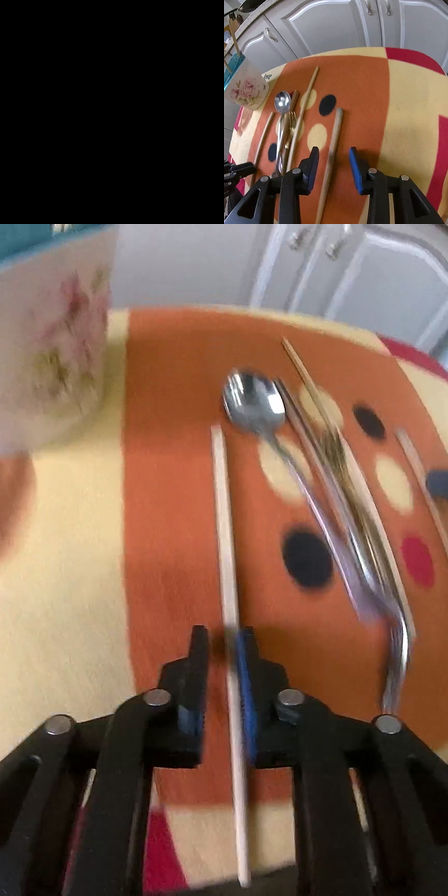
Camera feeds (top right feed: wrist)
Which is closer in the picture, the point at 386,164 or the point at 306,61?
the point at 386,164

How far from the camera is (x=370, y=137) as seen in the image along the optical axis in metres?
0.13

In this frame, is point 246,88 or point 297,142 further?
point 246,88

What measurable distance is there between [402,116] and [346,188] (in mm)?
117

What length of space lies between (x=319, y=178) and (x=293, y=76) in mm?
216

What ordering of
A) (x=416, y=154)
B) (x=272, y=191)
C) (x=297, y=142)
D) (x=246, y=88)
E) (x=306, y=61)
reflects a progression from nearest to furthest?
(x=272, y=191)
(x=416, y=154)
(x=297, y=142)
(x=246, y=88)
(x=306, y=61)

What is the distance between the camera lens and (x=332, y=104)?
16.3cm

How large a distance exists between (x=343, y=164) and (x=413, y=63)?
212 millimetres

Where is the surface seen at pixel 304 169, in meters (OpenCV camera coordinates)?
(-0.025, 0.046, 0.076)

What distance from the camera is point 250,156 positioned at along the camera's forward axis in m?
0.17

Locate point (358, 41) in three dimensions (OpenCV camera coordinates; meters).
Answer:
(0.101, -0.316, 0.408)

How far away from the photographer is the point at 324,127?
0.15 metres

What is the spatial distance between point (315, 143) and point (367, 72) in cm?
13.8

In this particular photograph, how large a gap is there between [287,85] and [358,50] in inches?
6.82

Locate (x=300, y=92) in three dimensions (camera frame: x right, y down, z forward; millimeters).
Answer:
(-67, -38, 198)

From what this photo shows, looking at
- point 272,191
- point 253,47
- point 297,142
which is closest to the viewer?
point 272,191

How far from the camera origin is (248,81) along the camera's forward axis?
0.18m

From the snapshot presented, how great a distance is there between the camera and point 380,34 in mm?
347

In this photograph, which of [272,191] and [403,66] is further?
[403,66]

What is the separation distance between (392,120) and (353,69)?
0.11 metres

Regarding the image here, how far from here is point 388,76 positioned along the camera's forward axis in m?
0.16

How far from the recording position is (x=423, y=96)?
12.5cm

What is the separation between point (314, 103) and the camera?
0.17m
